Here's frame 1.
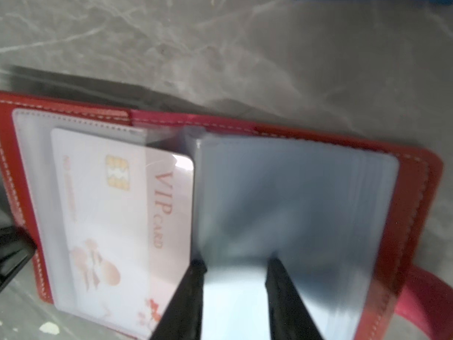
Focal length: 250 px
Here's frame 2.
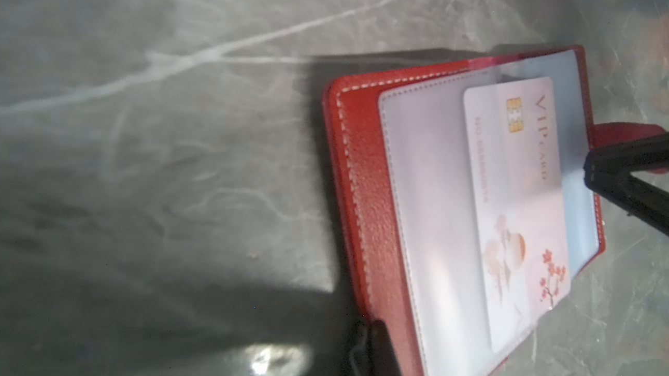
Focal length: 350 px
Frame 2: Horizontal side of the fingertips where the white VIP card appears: right
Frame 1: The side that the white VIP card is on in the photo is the left.
